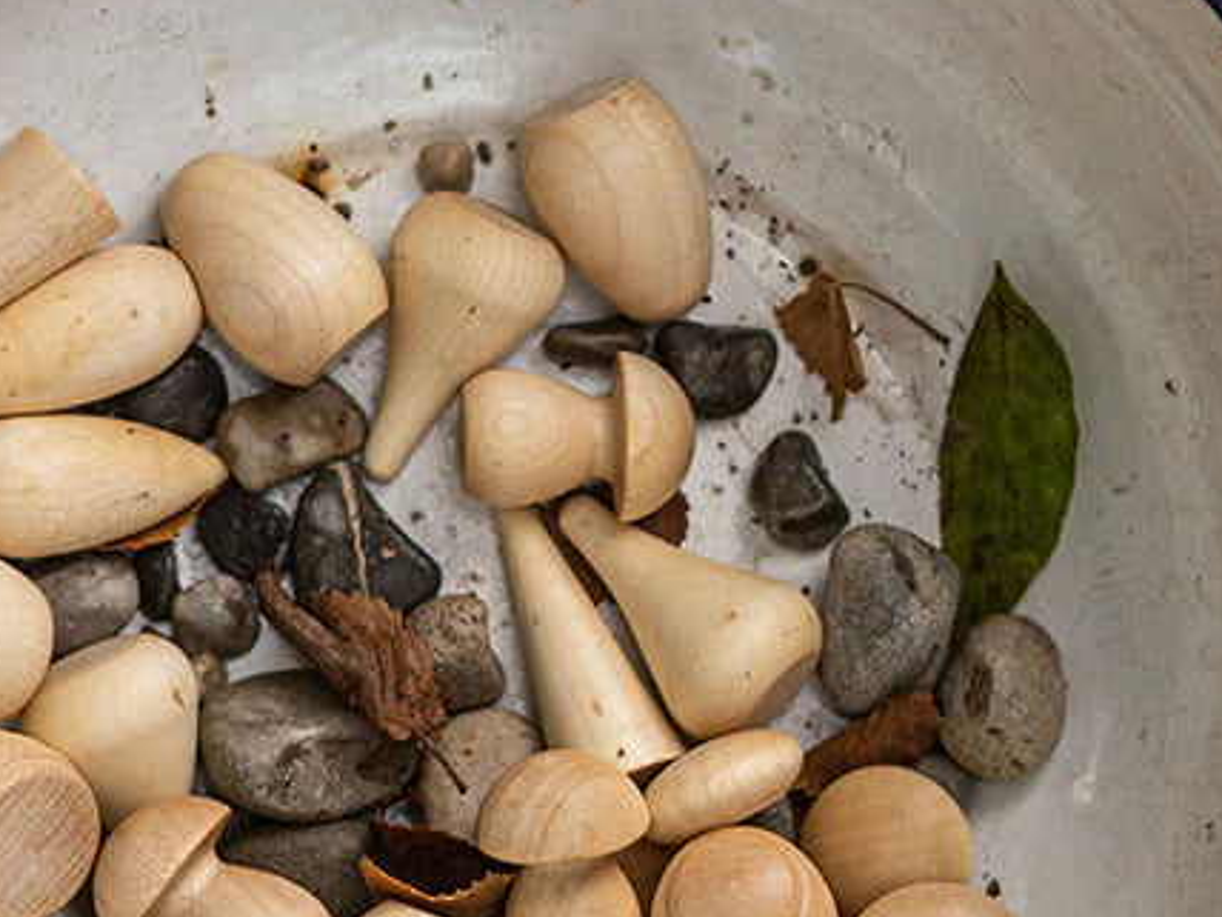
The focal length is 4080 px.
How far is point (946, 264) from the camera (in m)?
0.784
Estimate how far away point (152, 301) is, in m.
0.719
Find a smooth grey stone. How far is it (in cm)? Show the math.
Position in the image: (298, 749)
Edges: (195, 724), (409, 781)
Size in the image = sqrt((409 - 195)**2 + (781 - 724)**2) = 221 px
True size ~ 3.8 cm
Distance = focal length * true size / size in the image = 4080 * 3.8 / 221 = 70.2 cm
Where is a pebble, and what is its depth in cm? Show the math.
Position in the image: (883, 615)
Edges: (857, 712), (903, 527)
Size in the image = sqrt((903 - 857)**2 + (712 - 527)**2) = 191 px
True size ~ 3.4 cm
Distance = focal length * true size / size in the image = 4080 * 3.4 / 191 = 72.6 cm
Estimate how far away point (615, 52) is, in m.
0.786
